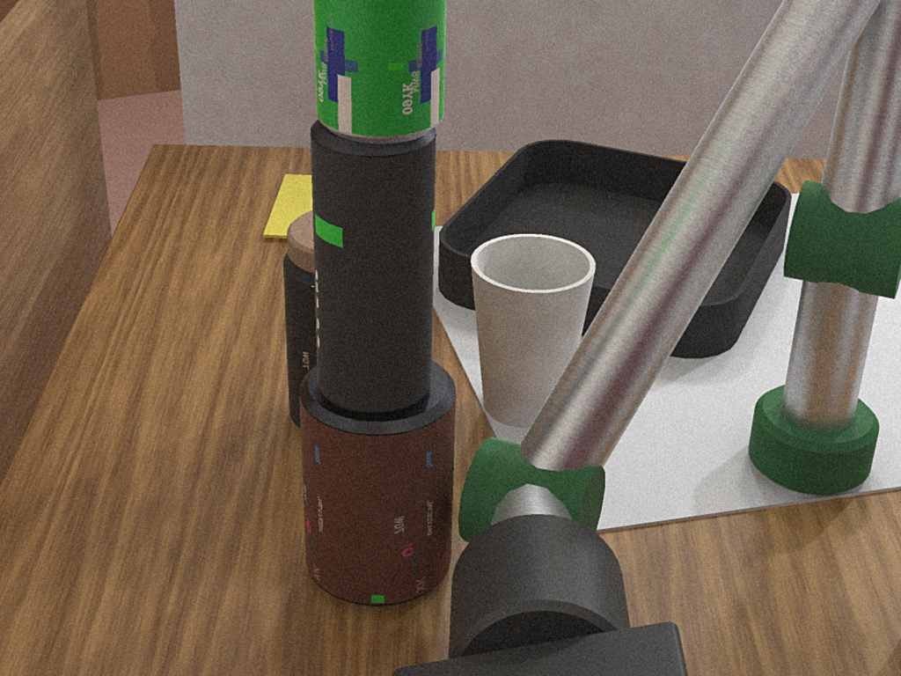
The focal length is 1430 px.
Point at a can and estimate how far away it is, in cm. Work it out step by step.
Location: (378, 495)
Edge pixels: (302, 487), (452, 481)
Size in the image = sqrt((452 - 302)**2 + (487 - 481)**2) = 150 px
Real size ~ 7.2 cm
Depth = focal length * real size / size in the image = 1430 * 7.2 / 150 = 68.6 cm
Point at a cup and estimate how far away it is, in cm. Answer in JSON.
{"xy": [527, 319], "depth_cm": 78.6}
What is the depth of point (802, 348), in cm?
76.0
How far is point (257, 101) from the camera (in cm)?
136.3
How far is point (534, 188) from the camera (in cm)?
110.8
